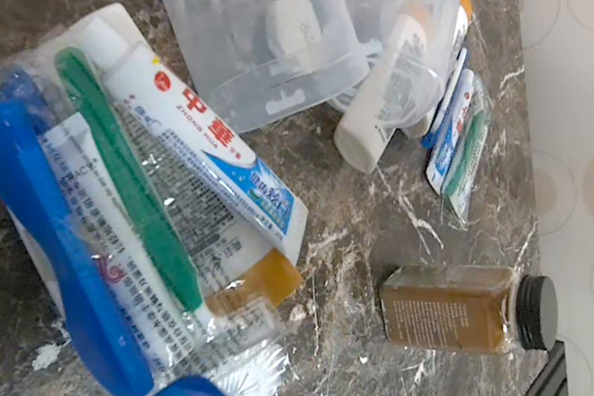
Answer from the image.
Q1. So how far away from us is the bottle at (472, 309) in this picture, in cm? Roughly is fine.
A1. Close to 37cm.

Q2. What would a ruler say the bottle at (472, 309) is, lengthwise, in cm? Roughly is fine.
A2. 11cm.

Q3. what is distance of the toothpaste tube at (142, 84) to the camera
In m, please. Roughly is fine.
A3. The camera is 0.19m from the toothpaste tube at (142, 84).

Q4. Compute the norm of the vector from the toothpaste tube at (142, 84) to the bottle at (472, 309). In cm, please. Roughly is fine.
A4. Around 26cm, point to point.

